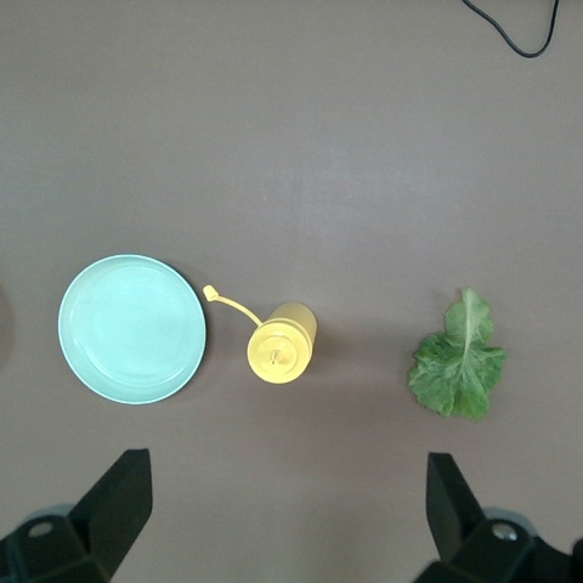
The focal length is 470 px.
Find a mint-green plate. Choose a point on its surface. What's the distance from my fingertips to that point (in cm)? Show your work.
Where the fingertips would meet: pixel (293, 464), depth ~ 16.4 cm
Mint-green plate: pixel (131, 322), depth ~ 62.9 cm
Forward = object depth - fingertip depth = 62.9 - 16.4 = 46.5 cm
Right of the fingertips ~ -24.8 cm
Down from the fingertips ~ -2.1 cm
Distance = sqrt(forward**2 + right**2 + down**2) = sqrt(46.5**2 + (-24.8)**2 + (-2.1)**2) = 52.7 cm
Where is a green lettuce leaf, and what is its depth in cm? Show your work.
Position in the image: (452, 377)
Edge pixels: (439, 412), (482, 299)
Size in pixels = sqrt((482 - 439)**2 + (412 - 299)**2) = 121 px
Actual size ~ 15.9 cm
Distance = focal length * actual size / size in pixels = 470 * 15.9 / 121 = 61.8 cm
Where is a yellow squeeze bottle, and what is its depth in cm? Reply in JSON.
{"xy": [279, 349], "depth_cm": 45.3}
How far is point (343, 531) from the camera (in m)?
0.65
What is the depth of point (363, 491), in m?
0.64
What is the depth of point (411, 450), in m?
0.63
